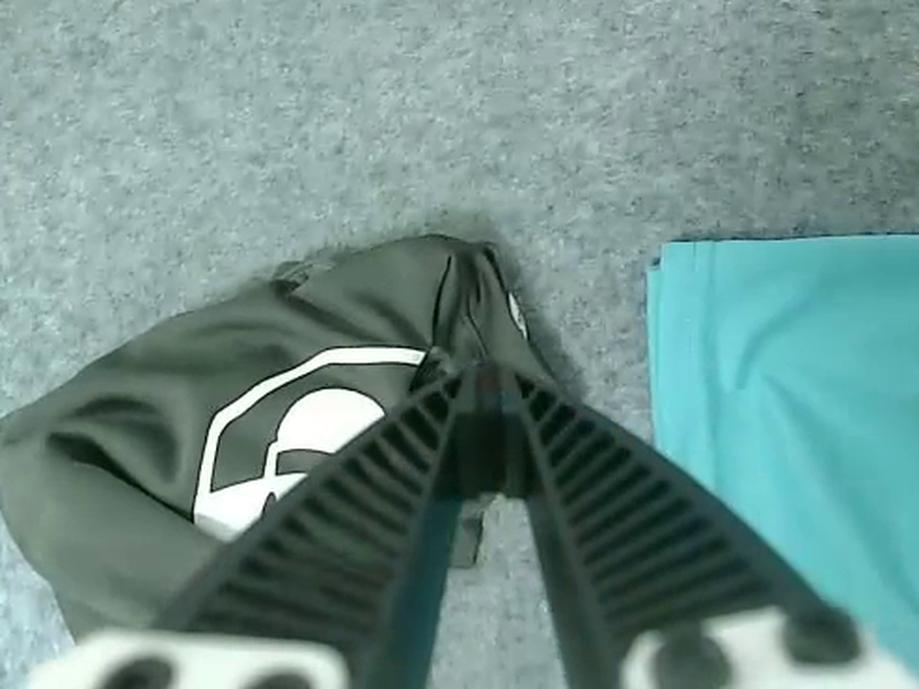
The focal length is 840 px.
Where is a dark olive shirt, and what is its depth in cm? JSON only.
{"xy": [179, 429], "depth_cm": 27.7}
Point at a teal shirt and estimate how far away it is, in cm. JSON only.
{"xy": [890, 429], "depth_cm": 28.5}
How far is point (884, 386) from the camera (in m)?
0.289
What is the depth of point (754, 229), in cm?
31.0
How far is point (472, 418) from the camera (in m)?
0.117
